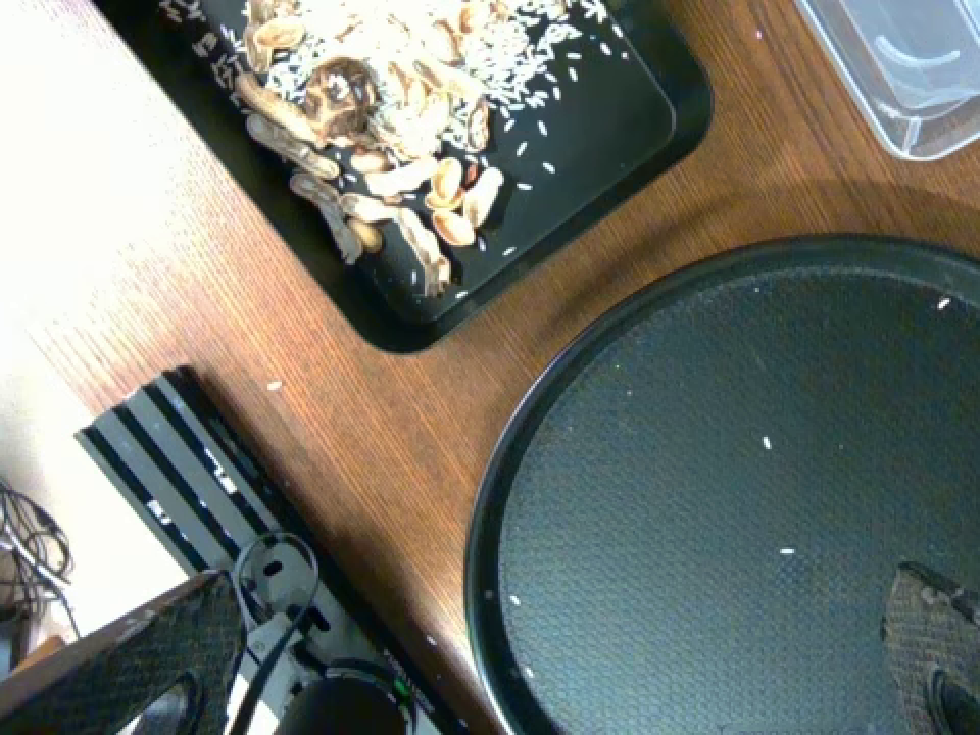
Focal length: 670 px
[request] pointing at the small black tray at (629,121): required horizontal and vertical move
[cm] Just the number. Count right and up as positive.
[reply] [+2.7, +3.9]
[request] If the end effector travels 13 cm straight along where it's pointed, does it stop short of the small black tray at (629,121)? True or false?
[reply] true
